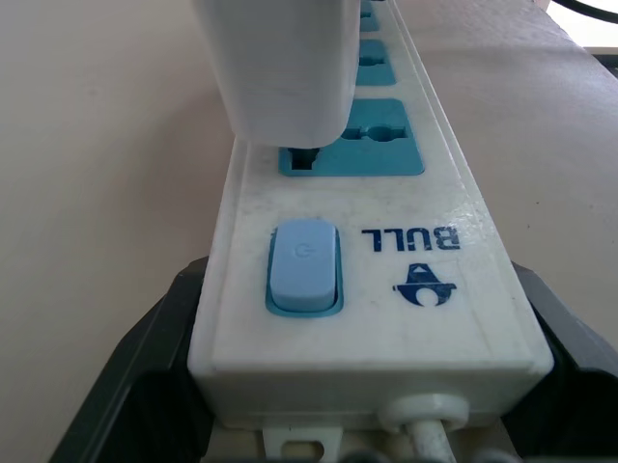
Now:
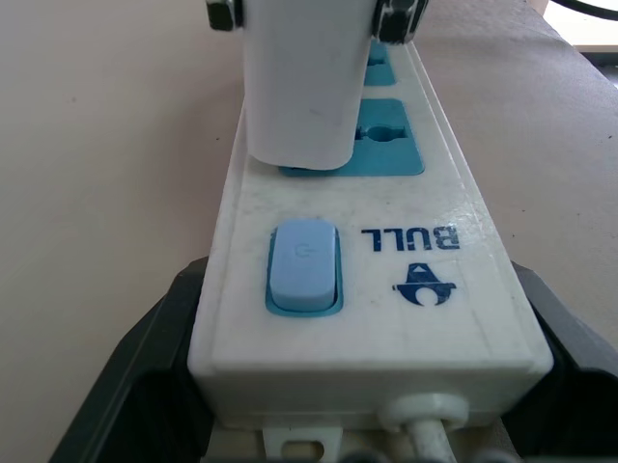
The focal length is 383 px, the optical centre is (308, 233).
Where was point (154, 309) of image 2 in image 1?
on the gripper
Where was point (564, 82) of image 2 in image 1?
[574, 82]
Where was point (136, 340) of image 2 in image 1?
on the gripper
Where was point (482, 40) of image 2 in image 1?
[490, 39]
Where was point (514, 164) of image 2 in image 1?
[524, 166]
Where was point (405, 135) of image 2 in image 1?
on the gripper
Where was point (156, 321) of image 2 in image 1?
on the gripper
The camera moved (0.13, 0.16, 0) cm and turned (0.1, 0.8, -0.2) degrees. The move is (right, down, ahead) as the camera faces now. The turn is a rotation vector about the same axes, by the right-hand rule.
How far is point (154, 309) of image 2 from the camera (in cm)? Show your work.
Same point in image 1: it moves with the camera, so can't triangulate
Depth ≈ 7.4 cm
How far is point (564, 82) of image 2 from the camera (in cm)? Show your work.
Same point in image 1: (574, 82)
Lens distortion: small
With the camera's turn undone = (574, 82) rotated by (-0.1, -0.8, 0.2) degrees = (566, 85)
Shift in y = 85 - 82 = 3 px, too small to triangulate
Depth ≈ 19.0 cm
